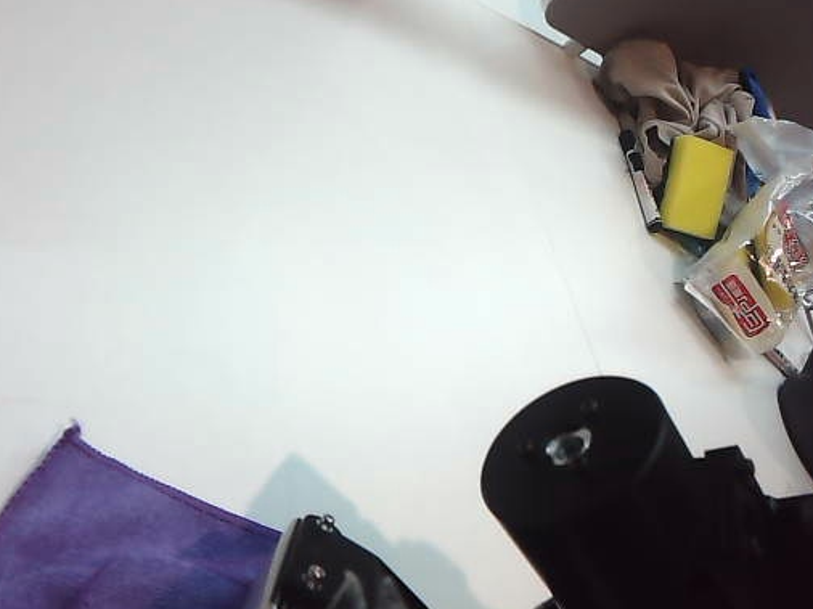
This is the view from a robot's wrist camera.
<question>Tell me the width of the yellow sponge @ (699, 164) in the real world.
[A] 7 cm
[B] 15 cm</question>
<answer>A</answer>
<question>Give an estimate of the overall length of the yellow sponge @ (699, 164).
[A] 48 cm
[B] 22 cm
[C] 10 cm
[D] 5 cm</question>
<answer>C</answer>
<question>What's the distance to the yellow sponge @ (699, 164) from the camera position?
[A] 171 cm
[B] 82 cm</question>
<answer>B</answer>
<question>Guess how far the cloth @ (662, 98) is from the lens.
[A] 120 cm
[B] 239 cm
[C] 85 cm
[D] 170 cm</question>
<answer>C</answer>
